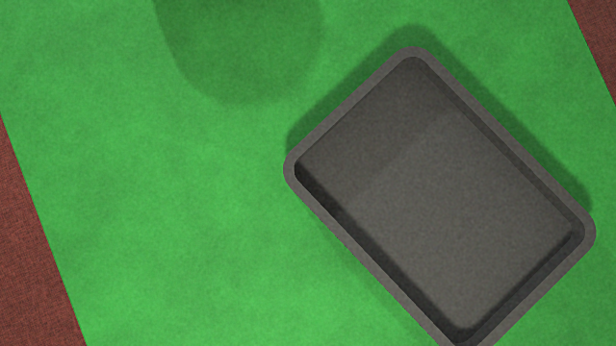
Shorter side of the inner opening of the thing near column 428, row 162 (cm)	14.4
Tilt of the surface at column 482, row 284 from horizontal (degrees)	0
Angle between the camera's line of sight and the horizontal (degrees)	86
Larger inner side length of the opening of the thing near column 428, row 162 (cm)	20.7
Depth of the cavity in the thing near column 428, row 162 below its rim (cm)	2.2
